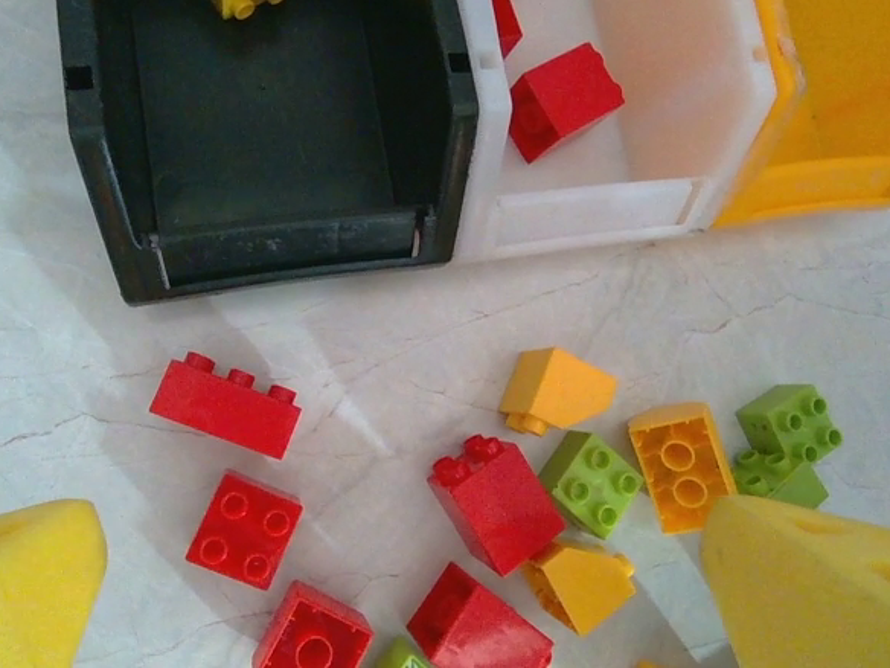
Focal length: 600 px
Measured against the claw, the red brick at [497, 501] lies right.
The along-axis distance from the fingertips to the red brick at [497, 501] works out to 10 cm.
